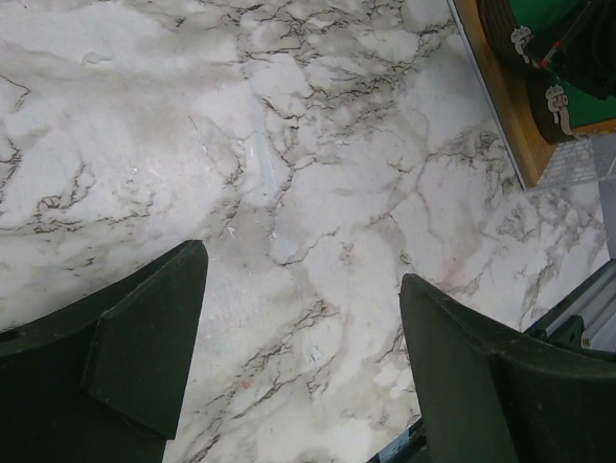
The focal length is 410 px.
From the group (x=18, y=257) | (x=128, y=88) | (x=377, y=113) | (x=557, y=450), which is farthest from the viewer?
(x=377, y=113)

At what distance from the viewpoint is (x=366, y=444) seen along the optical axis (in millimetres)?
277

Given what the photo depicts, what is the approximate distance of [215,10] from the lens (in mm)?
229

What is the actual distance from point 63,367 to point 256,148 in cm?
18.5

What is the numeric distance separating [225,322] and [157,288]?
0.338ft

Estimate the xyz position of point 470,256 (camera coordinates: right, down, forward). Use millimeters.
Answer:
(149, 23, 372)

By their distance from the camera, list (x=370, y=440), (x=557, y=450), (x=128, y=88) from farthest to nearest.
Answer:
(x=370, y=440) > (x=128, y=88) > (x=557, y=450)

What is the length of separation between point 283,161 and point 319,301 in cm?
9.0

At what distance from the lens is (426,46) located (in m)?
0.352

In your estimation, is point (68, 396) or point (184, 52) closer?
point (68, 396)

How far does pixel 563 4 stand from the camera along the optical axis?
0.354m

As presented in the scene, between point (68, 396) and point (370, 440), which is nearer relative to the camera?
point (68, 396)

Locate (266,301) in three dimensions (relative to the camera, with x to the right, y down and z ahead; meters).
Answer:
(-0.024, 0.040, 0.236)

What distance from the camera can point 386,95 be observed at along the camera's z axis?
31.4cm

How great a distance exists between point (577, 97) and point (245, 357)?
41.6cm

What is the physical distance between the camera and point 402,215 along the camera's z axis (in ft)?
1.038

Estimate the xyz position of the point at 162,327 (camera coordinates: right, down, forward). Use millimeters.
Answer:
(-39, 26, 110)

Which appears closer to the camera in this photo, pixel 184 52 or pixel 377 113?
pixel 184 52

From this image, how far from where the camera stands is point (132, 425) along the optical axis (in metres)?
0.092

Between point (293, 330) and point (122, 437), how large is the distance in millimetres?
162

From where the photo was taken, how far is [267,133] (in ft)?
0.802

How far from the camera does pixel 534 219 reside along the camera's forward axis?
18.22 inches

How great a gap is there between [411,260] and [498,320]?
14.7 cm
